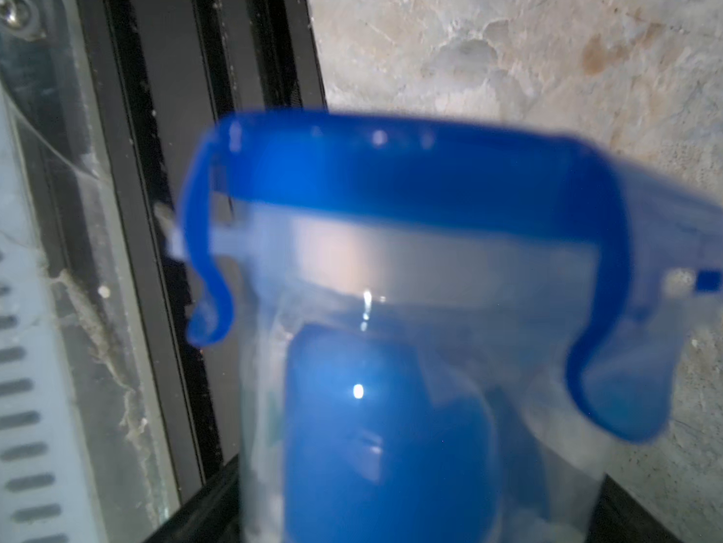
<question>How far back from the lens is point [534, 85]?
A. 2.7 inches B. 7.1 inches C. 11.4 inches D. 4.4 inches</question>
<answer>D. 4.4 inches</answer>
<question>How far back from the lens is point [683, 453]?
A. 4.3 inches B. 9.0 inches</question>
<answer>A. 4.3 inches</answer>
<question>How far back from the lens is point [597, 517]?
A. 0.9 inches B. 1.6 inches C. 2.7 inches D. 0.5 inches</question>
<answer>C. 2.7 inches</answer>
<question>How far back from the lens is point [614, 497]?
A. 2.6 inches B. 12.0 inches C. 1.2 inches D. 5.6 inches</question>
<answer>A. 2.6 inches</answer>
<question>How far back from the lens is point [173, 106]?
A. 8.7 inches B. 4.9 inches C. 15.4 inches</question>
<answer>B. 4.9 inches</answer>
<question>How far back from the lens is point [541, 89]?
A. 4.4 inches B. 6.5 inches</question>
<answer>A. 4.4 inches</answer>
